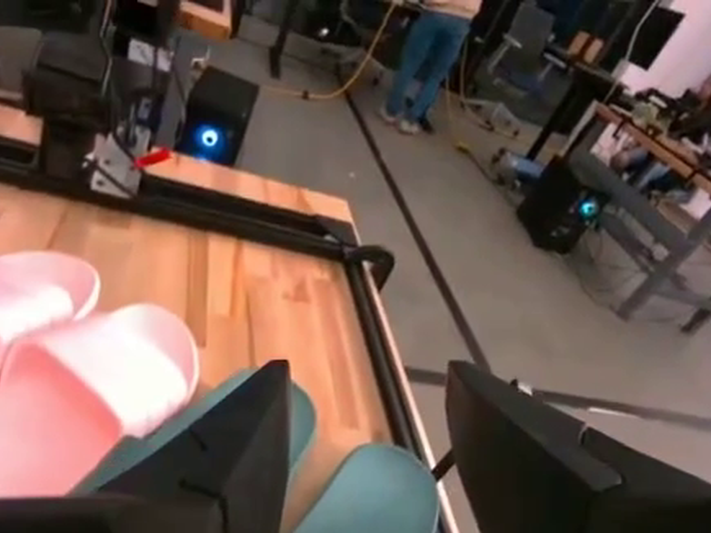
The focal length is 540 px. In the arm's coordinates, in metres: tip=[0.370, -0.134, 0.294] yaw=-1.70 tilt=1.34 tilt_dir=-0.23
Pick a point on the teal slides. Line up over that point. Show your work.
Teal slides: pixel (350, 507)
Going straight down, the gripper lands: below the picture
Gap right in the picture ≈ 0.095 m
Gap up in the picture ≈ 0.129 m
Picture right, in the arm's axes = (cos(yaw), sin(yaw)) = (cos(-1.70), sin(-1.70)) = (-0.129, -0.992)
Picture up, in the arm's axes = (-sin(yaw), cos(yaw)) = (0.992, -0.129)
Move = gap right * picture right + gap up * picture up = 0.095 * (-0.129, -0.992) + 0.129 * (0.992, -0.129) = (0.116, -0.111) m
New position = tip + move = (0.370, -0.134) + (0.116, -0.111) = (0.486, -0.245) m
Distance to move = sqrt(0.116^2 + (-0.111)^2) = 0.161 m
Lined up to begin with (within 0.02 m)? 0.161 >= 0.02, so no
